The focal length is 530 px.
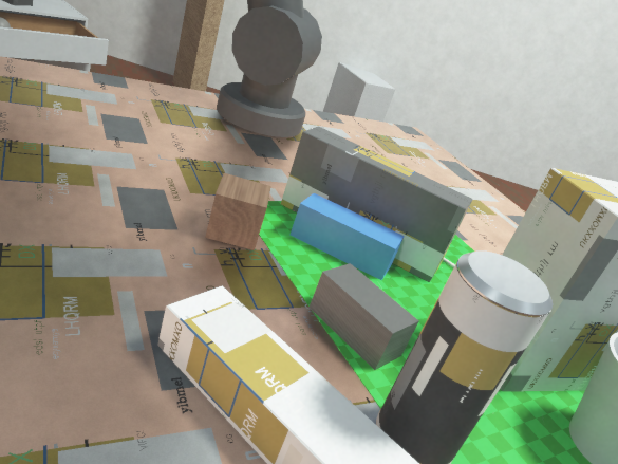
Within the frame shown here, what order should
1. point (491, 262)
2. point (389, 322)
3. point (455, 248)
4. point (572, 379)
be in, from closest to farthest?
1. point (491, 262)
2. point (389, 322)
3. point (572, 379)
4. point (455, 248)

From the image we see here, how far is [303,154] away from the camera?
533 mm

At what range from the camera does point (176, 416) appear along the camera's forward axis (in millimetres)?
304

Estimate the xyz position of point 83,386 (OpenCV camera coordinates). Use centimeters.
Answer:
(-12.8, 8.8, 30.4)

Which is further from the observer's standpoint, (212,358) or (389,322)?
(389,322)

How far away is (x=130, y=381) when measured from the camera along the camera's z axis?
1.038 ft

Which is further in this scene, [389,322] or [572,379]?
[572,379]

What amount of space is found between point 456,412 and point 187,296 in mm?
210

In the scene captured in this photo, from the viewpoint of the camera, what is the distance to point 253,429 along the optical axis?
0.297 metres

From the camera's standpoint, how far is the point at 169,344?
0.336m

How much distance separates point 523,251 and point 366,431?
0.653ft

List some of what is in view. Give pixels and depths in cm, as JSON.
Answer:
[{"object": "block", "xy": [347, 236], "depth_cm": 49.3}, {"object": "can", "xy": [463, 356], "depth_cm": 27.3}, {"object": "box", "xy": [379, 197], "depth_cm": 51.1}]

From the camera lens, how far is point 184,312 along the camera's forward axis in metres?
0.328

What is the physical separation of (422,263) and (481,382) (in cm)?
24.2

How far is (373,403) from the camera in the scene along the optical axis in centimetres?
35.8

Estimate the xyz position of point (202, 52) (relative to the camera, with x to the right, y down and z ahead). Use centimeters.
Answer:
(-52.8, -89.2, 261.3)

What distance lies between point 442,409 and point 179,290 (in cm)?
21.1

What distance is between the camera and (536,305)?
0.258 meters
